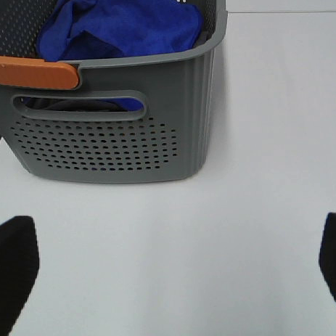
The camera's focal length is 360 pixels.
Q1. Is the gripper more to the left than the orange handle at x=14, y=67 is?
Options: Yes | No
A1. No

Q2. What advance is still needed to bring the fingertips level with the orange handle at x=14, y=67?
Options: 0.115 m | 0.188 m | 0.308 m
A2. 0.188 m

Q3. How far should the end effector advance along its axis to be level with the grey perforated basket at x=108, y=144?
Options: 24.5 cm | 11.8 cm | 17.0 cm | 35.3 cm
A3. 24.5 cm

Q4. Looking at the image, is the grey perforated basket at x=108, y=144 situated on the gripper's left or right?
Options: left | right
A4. left

